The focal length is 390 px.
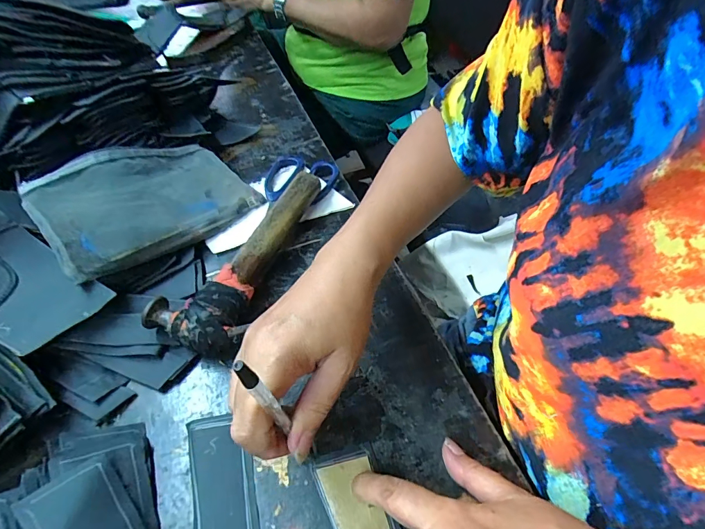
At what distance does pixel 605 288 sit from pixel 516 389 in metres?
0.11

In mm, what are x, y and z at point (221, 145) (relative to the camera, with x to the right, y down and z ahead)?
(-186, -169, 553)

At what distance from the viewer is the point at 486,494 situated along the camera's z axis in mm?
235

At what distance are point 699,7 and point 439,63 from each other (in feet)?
6.89

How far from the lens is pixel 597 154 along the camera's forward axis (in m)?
0.19

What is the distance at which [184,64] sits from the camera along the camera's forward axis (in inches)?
28.45

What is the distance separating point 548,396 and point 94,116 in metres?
0.56

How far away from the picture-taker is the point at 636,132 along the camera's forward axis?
0.580ft

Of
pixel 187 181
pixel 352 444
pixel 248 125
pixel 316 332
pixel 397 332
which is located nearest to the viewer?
pixel 316 332

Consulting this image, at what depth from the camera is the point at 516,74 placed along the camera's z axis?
0.805 ft

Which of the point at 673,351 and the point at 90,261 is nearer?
the point at 673,351

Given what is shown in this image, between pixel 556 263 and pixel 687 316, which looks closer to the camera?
pixel 687 316

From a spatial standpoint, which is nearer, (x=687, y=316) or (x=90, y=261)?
(x=687, y=316)

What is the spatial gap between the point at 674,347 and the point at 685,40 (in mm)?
125

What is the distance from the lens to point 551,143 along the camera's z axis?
0.24 metres

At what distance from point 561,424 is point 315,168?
37.4 cm

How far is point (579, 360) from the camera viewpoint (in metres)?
0.19

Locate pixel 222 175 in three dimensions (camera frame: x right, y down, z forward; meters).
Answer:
(-0.158, -0.109, 0.473)

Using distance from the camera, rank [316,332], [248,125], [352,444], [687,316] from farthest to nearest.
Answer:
[248,125]
[352,444]
[316,332]
[687,316]

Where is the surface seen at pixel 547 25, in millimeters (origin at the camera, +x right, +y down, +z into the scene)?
(107, -132, 208)

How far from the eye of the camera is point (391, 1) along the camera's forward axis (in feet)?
2.22

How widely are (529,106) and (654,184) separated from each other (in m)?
0.10

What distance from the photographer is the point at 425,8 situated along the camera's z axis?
2.620 ft
